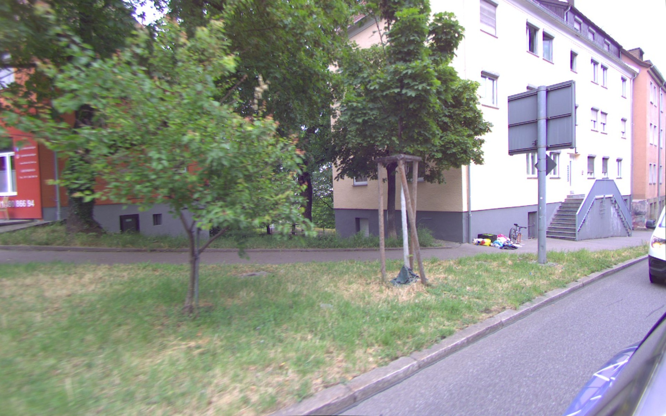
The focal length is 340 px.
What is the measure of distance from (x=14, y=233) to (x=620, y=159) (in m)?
31.5

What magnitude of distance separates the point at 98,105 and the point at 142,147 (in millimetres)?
637

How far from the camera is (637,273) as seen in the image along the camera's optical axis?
8194mm

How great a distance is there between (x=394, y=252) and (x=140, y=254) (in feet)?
22.3

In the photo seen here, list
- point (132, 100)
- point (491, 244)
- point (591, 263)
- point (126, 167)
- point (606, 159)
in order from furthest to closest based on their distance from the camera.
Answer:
point (606, 159), point (491, 244), point (591, 263), point (126, 167), point (132, 100)

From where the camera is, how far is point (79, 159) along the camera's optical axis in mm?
3285

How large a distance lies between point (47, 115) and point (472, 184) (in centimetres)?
1257

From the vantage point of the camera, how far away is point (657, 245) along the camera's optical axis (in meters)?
7.02

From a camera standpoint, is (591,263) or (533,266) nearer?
(533,266)

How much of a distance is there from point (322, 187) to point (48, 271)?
33227mm

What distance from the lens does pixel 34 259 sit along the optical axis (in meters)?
7.81

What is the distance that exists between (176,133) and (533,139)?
28.8ft

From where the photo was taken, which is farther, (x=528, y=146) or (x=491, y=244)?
(x=491, y=244)

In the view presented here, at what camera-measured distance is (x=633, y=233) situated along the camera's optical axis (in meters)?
20.8

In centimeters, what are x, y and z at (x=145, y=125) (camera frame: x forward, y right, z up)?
(354, -188, 78)

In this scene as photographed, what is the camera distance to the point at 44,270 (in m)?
6.17

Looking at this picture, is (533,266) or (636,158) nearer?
(533,266)

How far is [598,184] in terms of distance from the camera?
55.2 ft

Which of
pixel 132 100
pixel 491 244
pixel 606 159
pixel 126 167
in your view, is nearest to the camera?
pixel 132 100

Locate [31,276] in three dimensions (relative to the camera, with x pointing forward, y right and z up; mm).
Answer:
(5658, -4887, -1147)

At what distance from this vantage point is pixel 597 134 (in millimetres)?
20555

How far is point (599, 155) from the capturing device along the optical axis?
68.0ft

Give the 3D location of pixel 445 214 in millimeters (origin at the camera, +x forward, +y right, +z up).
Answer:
(13225, 4477, -389)
